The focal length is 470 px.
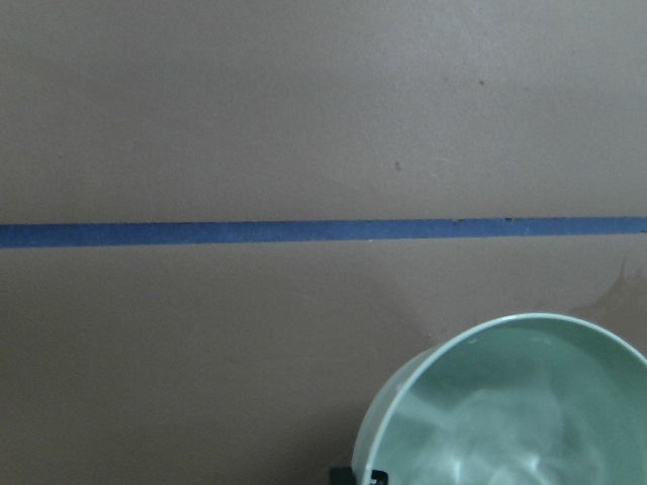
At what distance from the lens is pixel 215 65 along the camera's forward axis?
221 millimetres

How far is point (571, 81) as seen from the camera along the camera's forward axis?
0.269 m

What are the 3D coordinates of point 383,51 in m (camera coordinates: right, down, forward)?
(0.031, -0.100, 0.243)

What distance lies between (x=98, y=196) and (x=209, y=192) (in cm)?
4.7

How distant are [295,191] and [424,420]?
0.382ft

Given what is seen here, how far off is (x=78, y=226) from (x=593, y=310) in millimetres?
258

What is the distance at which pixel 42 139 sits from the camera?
0.200 meters

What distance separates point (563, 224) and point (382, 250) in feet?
0.346

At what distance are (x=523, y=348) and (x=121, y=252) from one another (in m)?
0.176

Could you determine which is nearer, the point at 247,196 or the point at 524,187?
the point at 247,196

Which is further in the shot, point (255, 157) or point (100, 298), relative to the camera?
point (255, 157)

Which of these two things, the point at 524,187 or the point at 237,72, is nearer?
the point at 237,72

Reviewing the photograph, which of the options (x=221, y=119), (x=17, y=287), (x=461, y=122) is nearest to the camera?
(x=17, y=287)

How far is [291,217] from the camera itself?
0.221 meters

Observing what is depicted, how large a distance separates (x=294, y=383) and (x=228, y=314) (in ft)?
0.140

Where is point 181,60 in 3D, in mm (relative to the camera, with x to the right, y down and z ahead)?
(-66, -86, 218)

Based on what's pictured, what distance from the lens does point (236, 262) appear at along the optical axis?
0.212 meters

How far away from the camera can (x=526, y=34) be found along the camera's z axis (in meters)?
0.266

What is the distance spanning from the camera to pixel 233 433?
0.661 ft

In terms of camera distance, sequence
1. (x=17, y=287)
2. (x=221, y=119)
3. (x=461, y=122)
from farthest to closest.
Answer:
(x=461, y=122) → (x=221, y=119) → (x=17, y=287)

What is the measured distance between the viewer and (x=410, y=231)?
0.234 m

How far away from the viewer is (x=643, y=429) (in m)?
0.195

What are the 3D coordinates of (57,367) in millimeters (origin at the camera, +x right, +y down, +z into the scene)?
(-108, 49, 190)
